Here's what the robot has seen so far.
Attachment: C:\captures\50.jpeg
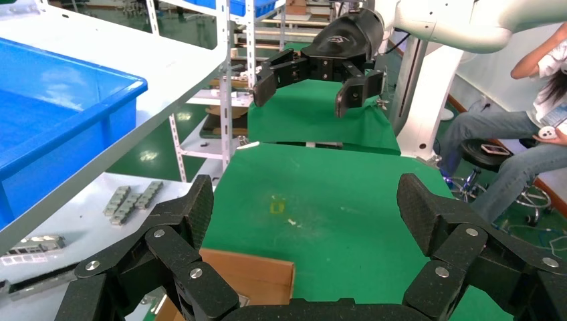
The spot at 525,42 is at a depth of 101.2 inches.
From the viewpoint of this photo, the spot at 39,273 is 25.0 inches away.
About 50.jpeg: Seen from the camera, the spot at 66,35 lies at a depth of 24.8 inches.
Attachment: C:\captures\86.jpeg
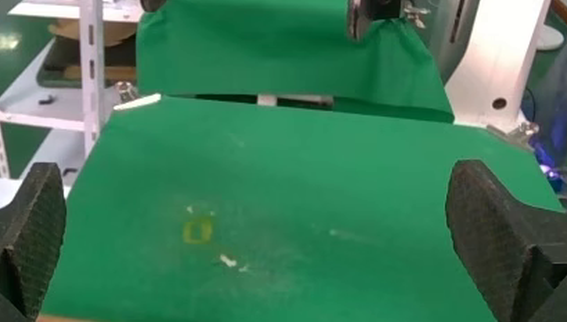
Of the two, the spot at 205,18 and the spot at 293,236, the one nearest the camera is the spot at 293,236.
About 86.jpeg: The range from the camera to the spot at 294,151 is 34.8 inches.
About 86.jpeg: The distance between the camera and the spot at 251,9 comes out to 54.2 inches.
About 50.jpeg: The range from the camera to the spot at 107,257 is 3.8 inches.
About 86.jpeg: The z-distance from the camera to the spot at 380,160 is 35.3 inches.
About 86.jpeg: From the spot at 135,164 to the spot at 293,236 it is 9.4 inches.
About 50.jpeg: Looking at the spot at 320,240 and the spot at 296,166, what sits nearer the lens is the spot at 320,240.
